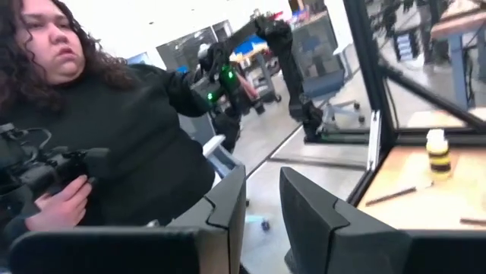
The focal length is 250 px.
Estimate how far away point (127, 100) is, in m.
0.534
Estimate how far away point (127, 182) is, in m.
0.501
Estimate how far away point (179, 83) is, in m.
0.642
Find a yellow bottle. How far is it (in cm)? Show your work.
Position in the image: (437, 144)
Edges: (434, 129), (442, 179)
Size in the image = √((442 - 434)² + (179 - 129)²) = 51 px
Real size ≈ 10.8 cm
Depth = focal length · real size / size in the image = 250 · 10.8 / 51 = 52.9 cm
